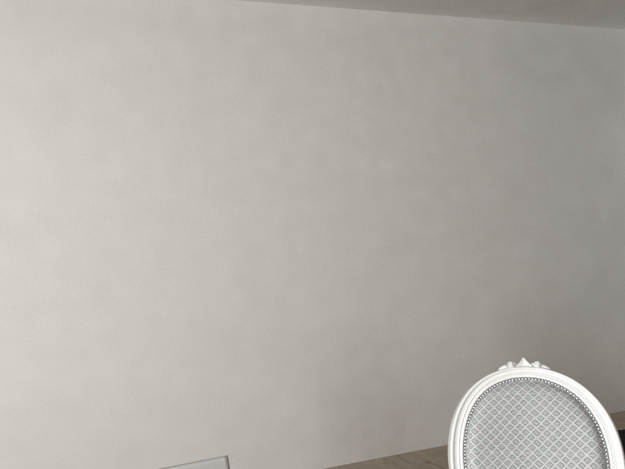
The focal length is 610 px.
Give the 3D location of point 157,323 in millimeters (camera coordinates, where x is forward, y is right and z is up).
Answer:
(2874, -721, -415)

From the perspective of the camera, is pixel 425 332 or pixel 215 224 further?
pixel 425 332

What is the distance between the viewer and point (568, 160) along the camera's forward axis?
3.67 m

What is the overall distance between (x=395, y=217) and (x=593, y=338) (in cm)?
149

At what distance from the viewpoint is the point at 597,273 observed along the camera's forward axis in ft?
12.1

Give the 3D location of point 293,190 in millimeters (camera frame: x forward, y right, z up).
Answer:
(3111, -95, 225)

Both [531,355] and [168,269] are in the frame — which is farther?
[531,355]

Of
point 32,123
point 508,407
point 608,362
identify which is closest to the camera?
point 508,407

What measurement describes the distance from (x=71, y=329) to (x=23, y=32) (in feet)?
4.40

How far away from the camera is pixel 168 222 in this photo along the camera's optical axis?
2.91 meters

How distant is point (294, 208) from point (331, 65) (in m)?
0.79

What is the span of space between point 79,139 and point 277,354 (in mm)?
1382

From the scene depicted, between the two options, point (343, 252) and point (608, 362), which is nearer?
point (343, 252)

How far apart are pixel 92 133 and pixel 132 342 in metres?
0.98

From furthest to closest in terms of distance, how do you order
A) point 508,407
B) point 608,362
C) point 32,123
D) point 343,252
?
point 608,362, point 343,252, point 32,123, point 508,407

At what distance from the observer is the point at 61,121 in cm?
278

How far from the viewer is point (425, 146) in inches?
132

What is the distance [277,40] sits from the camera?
123 inches

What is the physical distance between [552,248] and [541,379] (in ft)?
7.99

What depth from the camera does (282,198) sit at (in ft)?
10.1

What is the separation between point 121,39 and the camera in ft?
9.42

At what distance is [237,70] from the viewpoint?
3043 mm

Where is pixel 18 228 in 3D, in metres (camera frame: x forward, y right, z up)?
(2.71, -1.29, 0.02)
